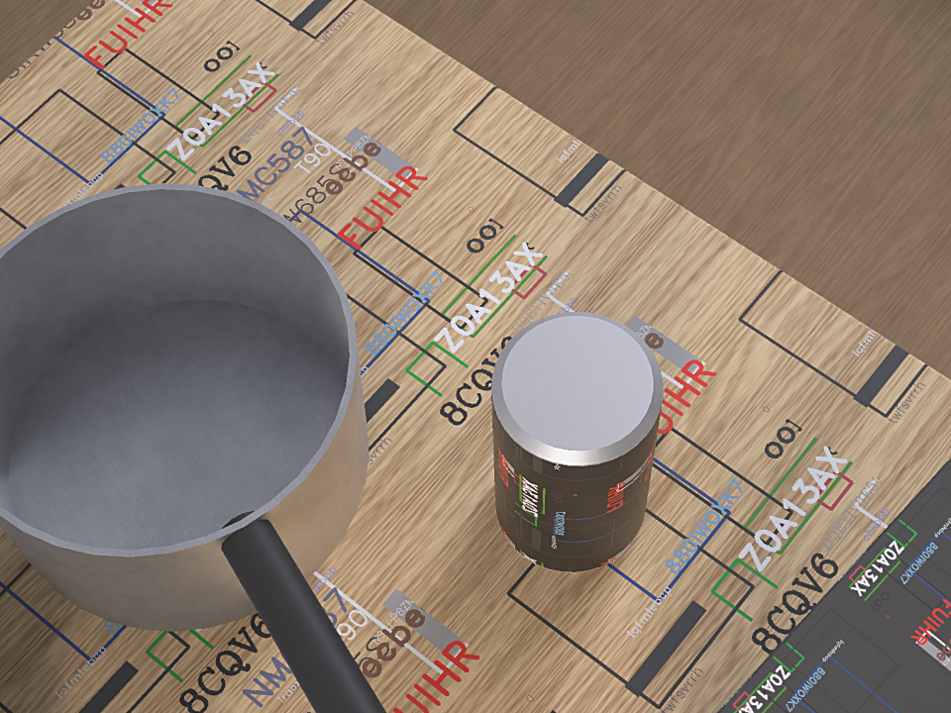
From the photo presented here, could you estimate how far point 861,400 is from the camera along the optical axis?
0.809m

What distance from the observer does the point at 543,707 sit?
74.7 centimetres

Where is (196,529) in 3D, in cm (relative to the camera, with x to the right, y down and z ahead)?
(-12.3, 7.6, 78.4)

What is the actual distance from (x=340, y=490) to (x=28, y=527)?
130 millimetres

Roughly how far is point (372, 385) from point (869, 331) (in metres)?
0.231

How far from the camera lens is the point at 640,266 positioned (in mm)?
845

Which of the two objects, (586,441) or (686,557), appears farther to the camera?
(686,557)

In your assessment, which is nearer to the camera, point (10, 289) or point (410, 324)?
point (10, 289)

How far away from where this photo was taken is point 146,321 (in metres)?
0.833

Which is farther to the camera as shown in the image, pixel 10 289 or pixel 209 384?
pixel 209 384

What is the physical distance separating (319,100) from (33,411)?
0.213m

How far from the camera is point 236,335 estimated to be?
828mm

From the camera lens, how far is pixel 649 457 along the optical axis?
0.703m

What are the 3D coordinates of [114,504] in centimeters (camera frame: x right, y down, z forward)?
(-16.0, 6.6, 79.0)

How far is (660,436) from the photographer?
80.3 centimetres

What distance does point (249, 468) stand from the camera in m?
0.797

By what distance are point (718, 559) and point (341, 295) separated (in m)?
0.202
